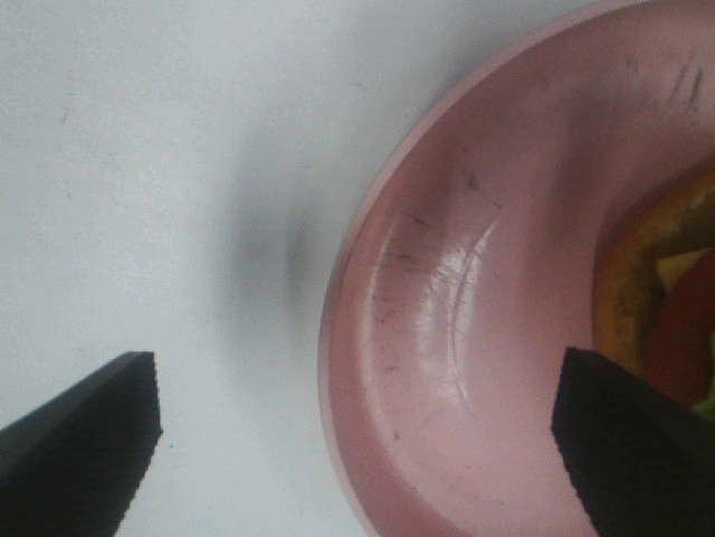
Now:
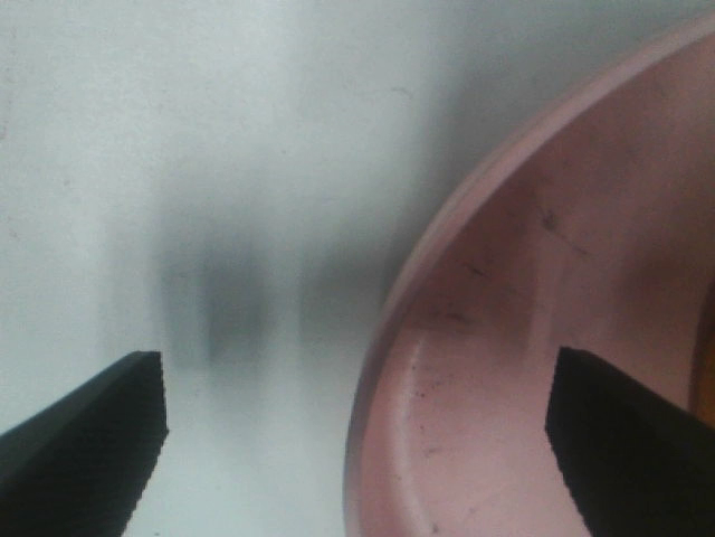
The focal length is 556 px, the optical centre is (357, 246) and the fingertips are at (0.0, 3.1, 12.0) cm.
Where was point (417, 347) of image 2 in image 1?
[374, 281]
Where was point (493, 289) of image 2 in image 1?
[432, 235]
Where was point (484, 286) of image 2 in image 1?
[425, 233]
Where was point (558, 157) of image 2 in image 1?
[473, 131]
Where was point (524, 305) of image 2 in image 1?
[458, 248]
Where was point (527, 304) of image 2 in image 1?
[461, 247]
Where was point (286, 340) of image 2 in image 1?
[277, 278]
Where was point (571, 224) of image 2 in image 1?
[489, 184]
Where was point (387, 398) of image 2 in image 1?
[353, 322]
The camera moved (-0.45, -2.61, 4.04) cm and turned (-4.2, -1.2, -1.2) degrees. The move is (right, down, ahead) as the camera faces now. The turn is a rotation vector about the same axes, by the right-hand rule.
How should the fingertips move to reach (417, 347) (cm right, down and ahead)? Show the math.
In image 1: (374, 281)
Lens distortion: small
Without the rotation = (374, 281) rotated by (4.2, 1.2, 1.2) degrees = (385, 241)
Shift in y = 241 - 347 = -106 px
Pixels from centre = 241 - 246 = -5 px
Depth = (focal length × move down - pixels from centre × move ahead) / shift = (556 × (-2.61) - (-5) × 4.04) / (-106) = (-1451.16 - (-20.2)) / (-106) = -1430.96 / (-106) = 13.5 cm
Right of the camera = (x - centre x) × depth / focal length = (417 - 357) × 13.5 / 556 = 1.5 cm
Down from the camera = (y - centre y) × depth / focal length = (347 - 246) × 13.5 / 556 = 2.5 cm
Offset = (right, down, depth) - fingertips = (1.5, 2.5, 13.5) - (0.0, 3.1, 12.0) = (1.5, -0.6, 1.5) cm
Between the fingers? no
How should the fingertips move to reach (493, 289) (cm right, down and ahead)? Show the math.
In image 1: (432, 235)
Lens distortion: small
Without the rotation = (432, 235) rotated by (4.2, 1.2, 1.2) degrees = (445, 196)
Shift in y = 196 - 289 = -93 px
Pixels from centre = 196 - 246 = -50 px
Depth = (focal length × move down - pixels from centre × move ahead) / shift = (556 × (-2.61) - (-50) × 4.04) / (-93) = (-1451.16 - (-202)) / (-93) = -1249.16 / (-93) = 13.4 cm
Right of the camera = (x - centre x) × depth / focal length = (493 - 357) × 13.4 / 556 = 3.3 cm
Down from the camera = (y - centre y) × depth / focal length = (289 - 246) × 13.4 / 556 = 1.0 cm
Offset = (right, down, depth) - fingertips = (3.3, 1.0, 13.4) - (0.0, 3.1, 12.0) = (3.3, -2.1, 1.4) cm
Between the fingers? no
